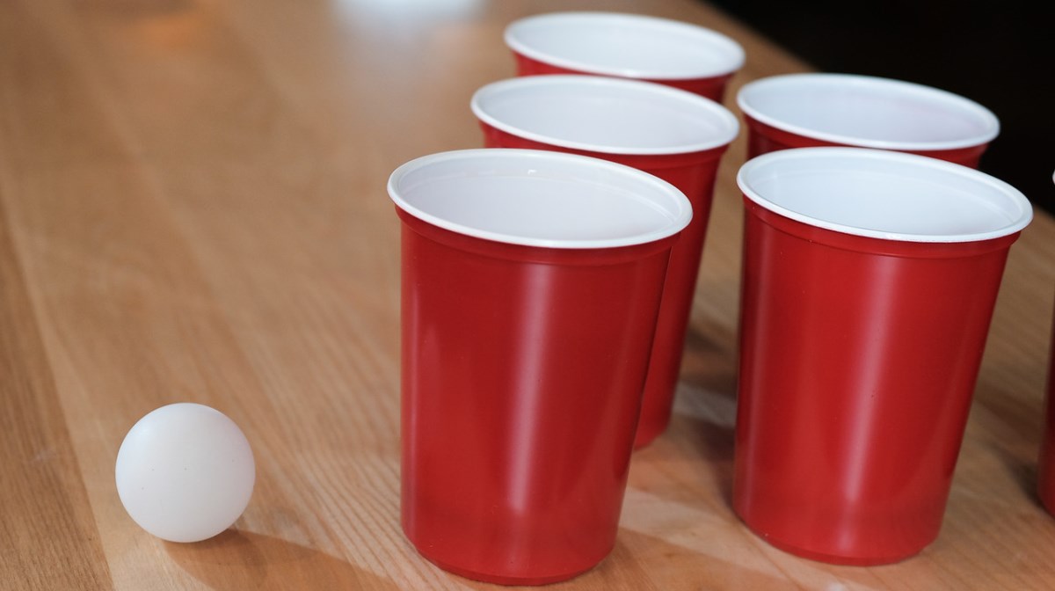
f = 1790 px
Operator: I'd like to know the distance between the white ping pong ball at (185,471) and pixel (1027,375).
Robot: 326 millimeters
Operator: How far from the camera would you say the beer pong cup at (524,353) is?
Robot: 493 millimeters
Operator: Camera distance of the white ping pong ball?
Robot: 516 millimeters
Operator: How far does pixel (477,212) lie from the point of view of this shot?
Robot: 547 millimeters
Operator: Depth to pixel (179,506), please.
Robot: 519 millimeters
